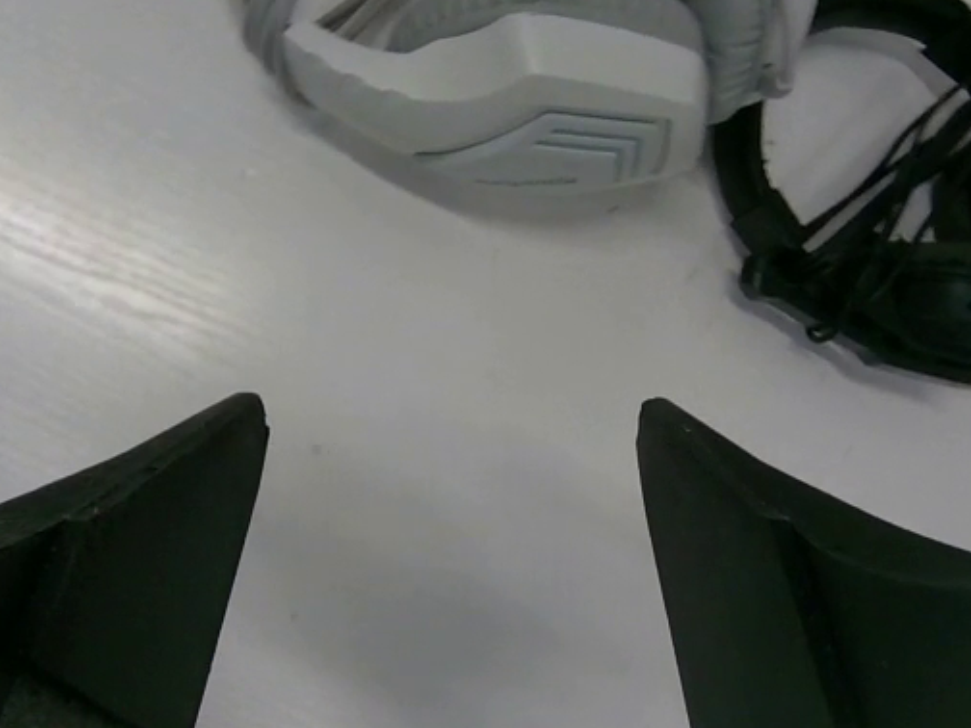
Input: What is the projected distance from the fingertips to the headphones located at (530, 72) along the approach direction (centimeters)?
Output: about 12 cm
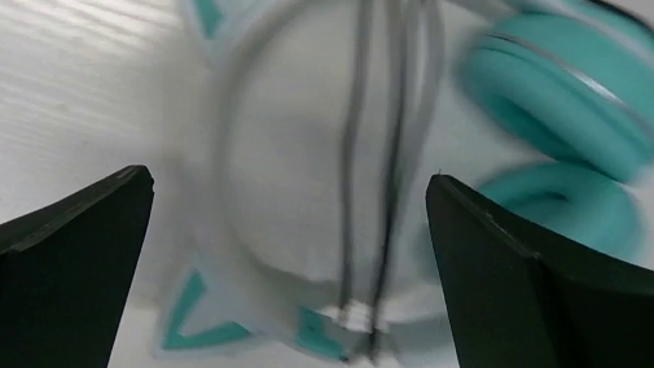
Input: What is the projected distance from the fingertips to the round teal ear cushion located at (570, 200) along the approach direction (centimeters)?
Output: about 3 cm
